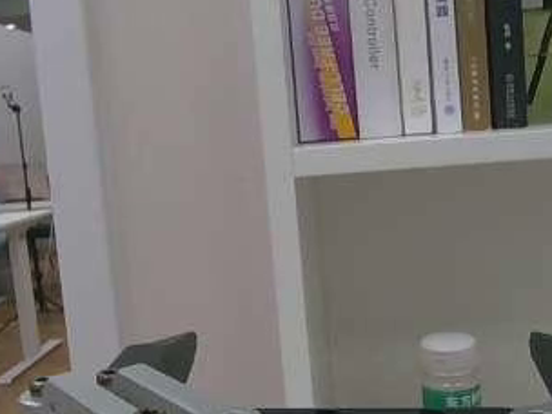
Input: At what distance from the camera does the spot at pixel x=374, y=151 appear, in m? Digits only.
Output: 0.446
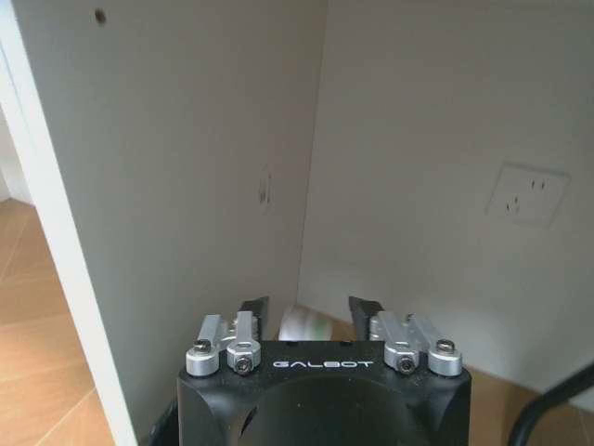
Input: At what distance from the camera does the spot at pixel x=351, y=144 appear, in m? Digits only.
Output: 0.547
